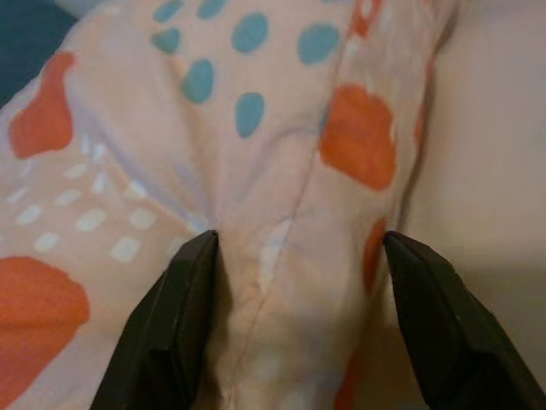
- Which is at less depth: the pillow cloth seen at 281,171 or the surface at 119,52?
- the pillow cloth seen at 281,171
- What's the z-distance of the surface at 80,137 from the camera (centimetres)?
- 13.1 centimetres
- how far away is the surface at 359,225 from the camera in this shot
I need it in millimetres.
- 95 millimetres
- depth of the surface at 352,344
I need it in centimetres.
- 8.9 centimetres
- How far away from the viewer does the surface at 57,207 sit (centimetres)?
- 12.0 centimetres
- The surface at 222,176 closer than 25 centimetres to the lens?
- yes
